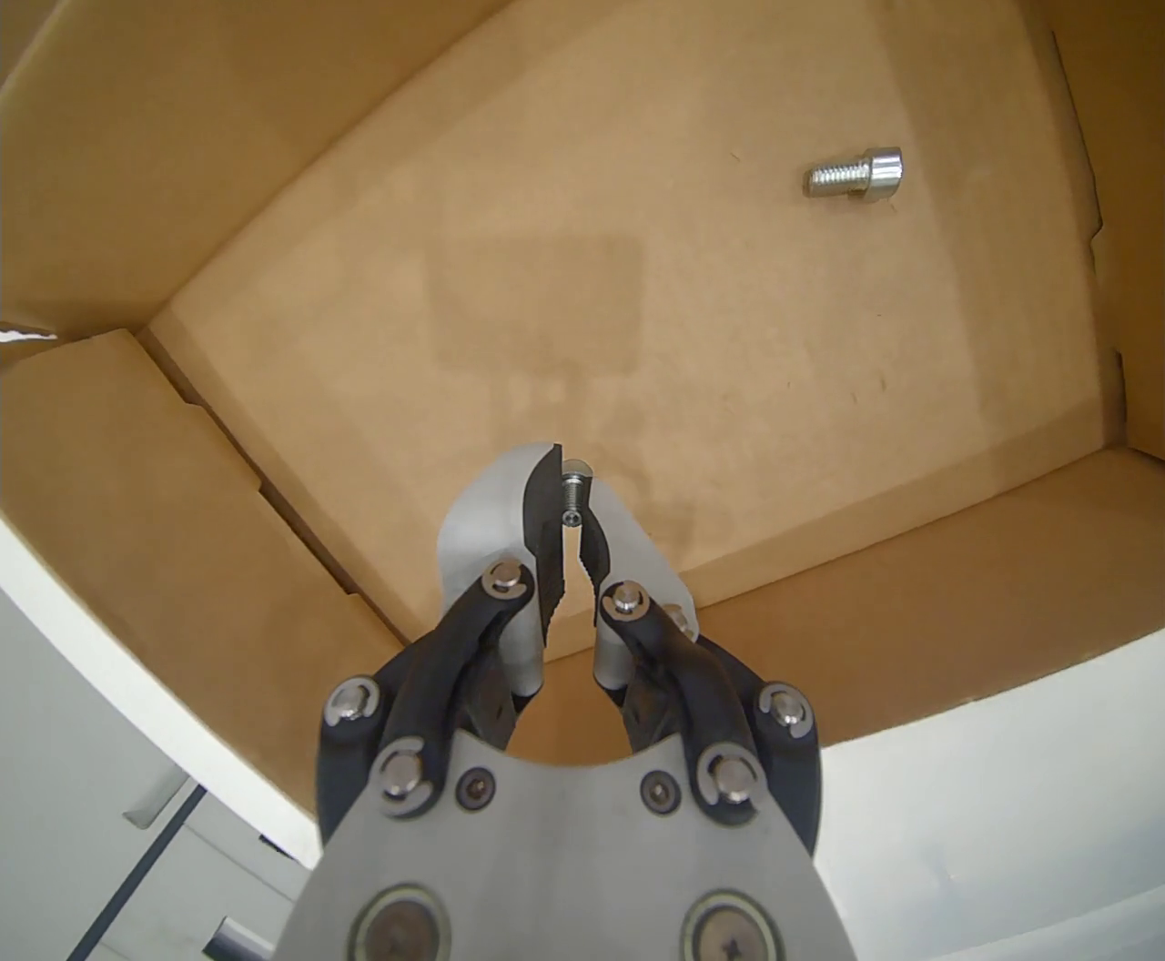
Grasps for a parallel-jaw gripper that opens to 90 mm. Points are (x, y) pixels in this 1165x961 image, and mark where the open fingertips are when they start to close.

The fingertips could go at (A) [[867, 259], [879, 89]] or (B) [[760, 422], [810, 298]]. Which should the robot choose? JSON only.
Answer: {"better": "A", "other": "misses"}

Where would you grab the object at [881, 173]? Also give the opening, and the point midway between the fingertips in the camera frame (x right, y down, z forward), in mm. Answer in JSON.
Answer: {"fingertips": [[840, 241], [861, 106]], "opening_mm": 34, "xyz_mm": [78, -85, 113]}

